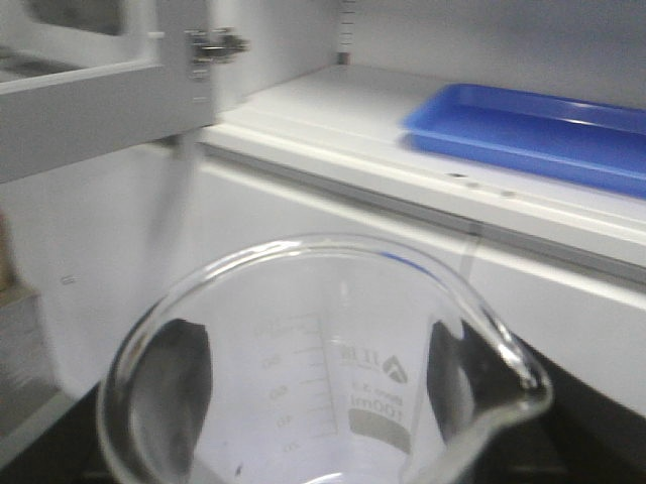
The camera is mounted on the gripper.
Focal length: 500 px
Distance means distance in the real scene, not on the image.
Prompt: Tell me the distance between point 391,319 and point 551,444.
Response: 0.043 meters.

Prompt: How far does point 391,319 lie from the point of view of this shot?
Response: 0.114 meters.

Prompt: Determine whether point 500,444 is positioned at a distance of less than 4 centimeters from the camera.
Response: No.

